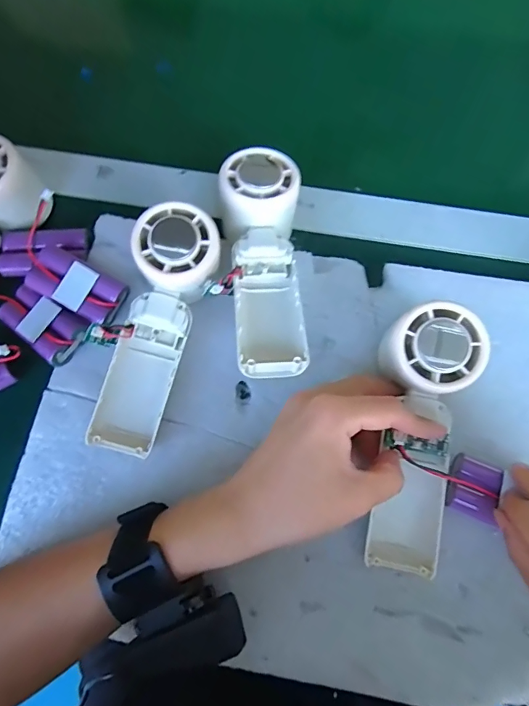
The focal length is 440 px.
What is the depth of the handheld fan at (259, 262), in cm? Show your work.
Edges: (252, 146), (263, 378)
Physical span ≈ 16.3 cm
Span in the image = √((263 - 252)² + (378 - 146)²) = 232 px
Depth = focal length · physical span / span in the image = 440 · 16.3 / 232 = 30.9 cm
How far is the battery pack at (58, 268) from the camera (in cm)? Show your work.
Edges: (35, 255), (122, 303)
Physical span ≈ 7.2 cm
Span in the image = √((122 - 35)² + (303 - 255)²) = 99 px
Depth = focal length · physical span / span in the image = 440 · 7.2 / 99 = 32.0 cm
